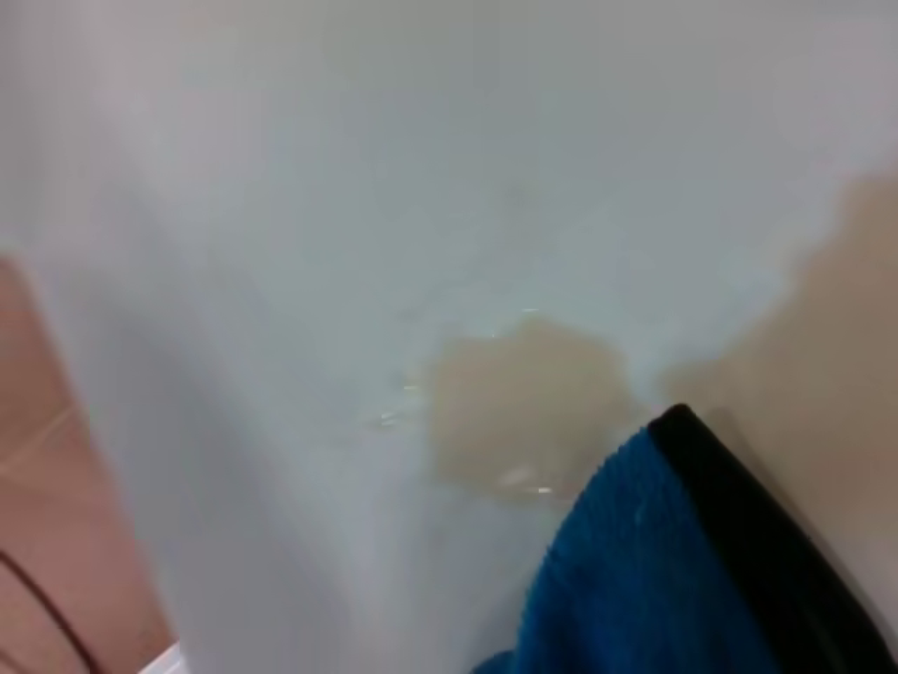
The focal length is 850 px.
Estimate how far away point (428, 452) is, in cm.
22.7
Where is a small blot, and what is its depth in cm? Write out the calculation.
Pixel: (518, 407)
Edge pixels: (457, 482), (587, 335)
Size in pixels = sqrt((587 - 457)**2 + (482 - 335)**2) = 196 px
True size ~ 5.2 cm
Depth = focal length * true size / size in pixels = 850 * 5.2 / 196 = 22.6 cm
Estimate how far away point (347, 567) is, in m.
0.242
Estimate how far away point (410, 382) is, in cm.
23.1
